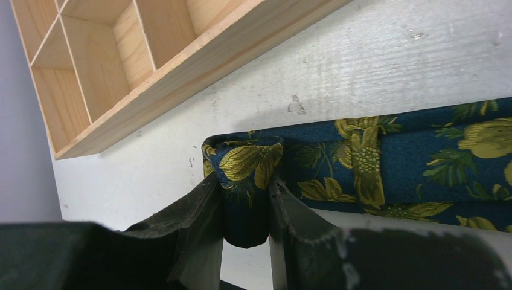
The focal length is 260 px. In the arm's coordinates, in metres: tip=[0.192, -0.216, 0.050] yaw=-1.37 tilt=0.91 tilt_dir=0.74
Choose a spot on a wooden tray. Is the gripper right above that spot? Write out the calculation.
Wooden tray: pixel (125, 55)
Going straight down, the gripper lands at: (280, 165)
Offset right in the picture ≈ -0.180 m
Offset up in the picture ≈ 0.094 m
Picture right, in the arm's axes = (cos(yaw), sin(yaw)) = (cos(-1.37), sin(-1.37)) = (0.199, -0.980)
Picture up, in the arm's axes = (-sin(yaw), cos(yaw)) = (0.980, 0.199)
Move = offset right × picture right + offset up × picture up = -0.180 × (0.199, -0.980) + 0.094 × (0.980, 0.199) = (0.056, 0.195) m
Goal = tip + move = (0.192, -0.216) + (0.056, 0.195) = (0.248, -0.021) m
Distance to move = √(0.056² + 0.195²) = 0.203 m
Lined up (within 0.02 m)? 0.203 ≥ 0.02, so no
